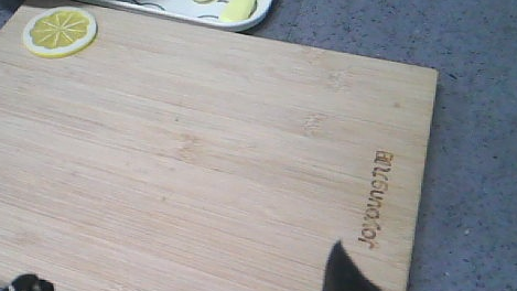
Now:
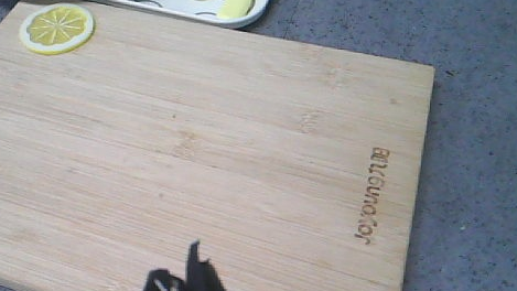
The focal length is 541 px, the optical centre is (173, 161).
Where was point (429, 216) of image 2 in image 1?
[432, 220]
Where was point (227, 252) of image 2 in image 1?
[230, 256]
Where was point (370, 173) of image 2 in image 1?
[374, 177]
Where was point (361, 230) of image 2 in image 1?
[364, 234]
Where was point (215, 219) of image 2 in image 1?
[218, 223]
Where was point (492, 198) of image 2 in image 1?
[496, 202]
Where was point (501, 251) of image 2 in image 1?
[505, 255]
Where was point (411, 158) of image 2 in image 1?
[415, 161]
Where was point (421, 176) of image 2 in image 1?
[425, 180]
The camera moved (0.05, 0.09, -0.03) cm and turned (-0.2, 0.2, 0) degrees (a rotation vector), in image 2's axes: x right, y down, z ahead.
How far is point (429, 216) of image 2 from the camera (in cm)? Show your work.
In image 1: (432, 220)
Lens distortion: small
Corrected for the turn = (432, 220) rotated by (0.2, -0.2, 0) degrees = (430, 218)
Disparity in y = 218 - 216 = 2 px, too small to triangulate
Depth ~ 32.9 cm
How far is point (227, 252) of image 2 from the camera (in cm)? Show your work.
In image 1: (230, 256)
Lens distortion: small
Corrected for the turn = (230, 256) rotated by (0.2, -0.2, 0) degrees = (228, 254)
Disparity in y = 254 - 252 = 2 px, too small to triangulate
Depth ~ 30.5 cm
